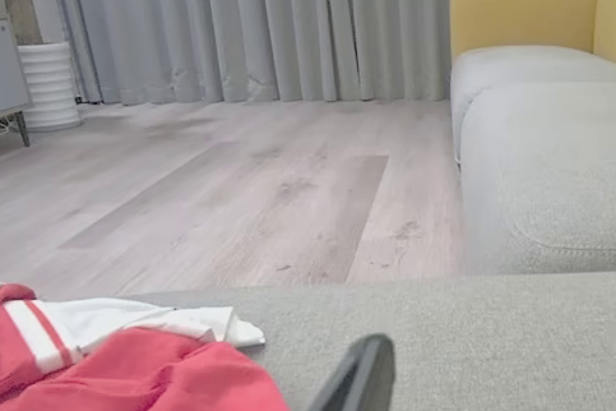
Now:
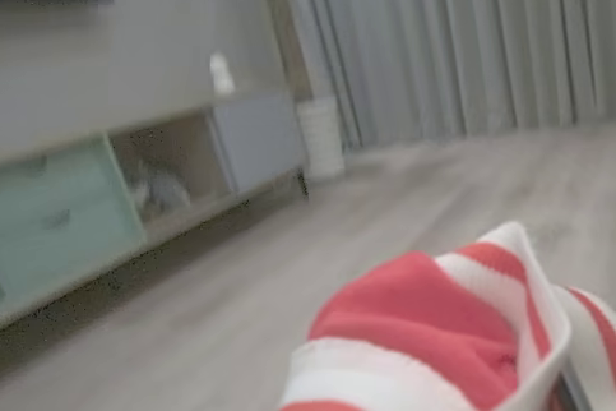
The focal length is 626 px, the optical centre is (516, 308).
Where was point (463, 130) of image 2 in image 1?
[220, 95]
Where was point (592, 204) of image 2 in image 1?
[336, 167]
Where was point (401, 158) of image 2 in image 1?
[145, 115]
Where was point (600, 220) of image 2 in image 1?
[341, 179]
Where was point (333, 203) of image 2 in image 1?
[59, 151]
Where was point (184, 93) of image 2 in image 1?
out of view
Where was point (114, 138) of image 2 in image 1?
out of view
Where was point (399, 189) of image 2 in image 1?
[140, 143]
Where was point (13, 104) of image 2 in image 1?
out of view
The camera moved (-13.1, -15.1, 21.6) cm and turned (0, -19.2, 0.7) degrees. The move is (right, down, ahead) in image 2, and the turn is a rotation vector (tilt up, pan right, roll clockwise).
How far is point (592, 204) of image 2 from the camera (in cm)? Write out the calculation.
Match in image 1: (336, 167)
Lens distortion: small
With the camera's turn undone = (336, 167) rotated by (0, 19.2, -0.7) degrees = (549, 173)
Parallax in x = 549 - 592 = -43 px
Pixels from centre = 549 - 516 = 33 px
Depth = (focal length · move right - pixels from centre · move ahead) / parallax = (626 · (-13.1) - 33 · 21.6) / (-43) = (-8200.6 - 712.8) / (-43) = -8913.4 / (-43) = 207.3 cm
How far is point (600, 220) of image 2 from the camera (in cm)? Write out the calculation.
Match in image 1: (341, 179)
Lens distortion: small
With the camera's turn undone = (341, 179) rotated by (0, 19.2, -0.7) degrees = (554, 184)
Parallax in x = 554 - 600 = -46 px
Pixels from centre = 554 - 516 = 38 px
Depth = (focal length · move right - pixels from centre · move ahead) / parallax = (626 · (-13.1) - 38 · 21.6) / (-46) = (-8200.6 - 820.8) / (-46) = -9021.4 / (-46) = 196.1 cm
